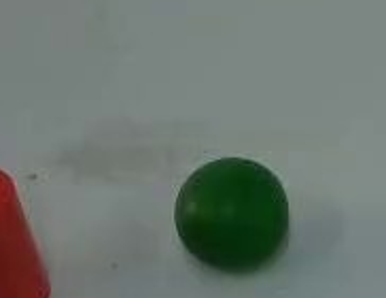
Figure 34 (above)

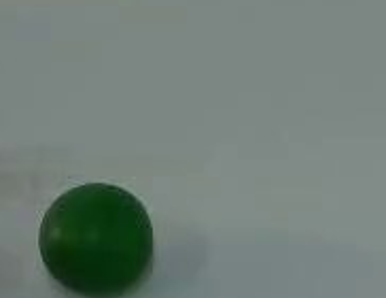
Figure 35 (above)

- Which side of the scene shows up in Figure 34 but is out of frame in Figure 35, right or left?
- Left.
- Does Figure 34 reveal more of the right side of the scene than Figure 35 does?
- No.
